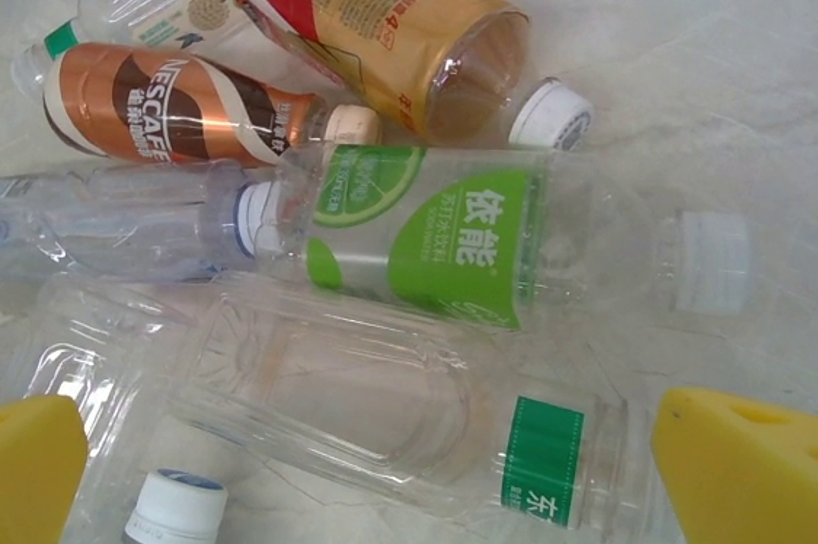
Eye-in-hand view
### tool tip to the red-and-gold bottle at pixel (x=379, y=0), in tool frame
The red-and-gold bottle at pixel (x=379, y=0) is 0.006 meters to the right, 0.046 meters up and 0.170 meters forward.

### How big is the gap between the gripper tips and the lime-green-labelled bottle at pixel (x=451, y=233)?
The gap is 0.099 meters.

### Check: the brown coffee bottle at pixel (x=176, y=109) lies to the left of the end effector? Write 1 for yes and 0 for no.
1

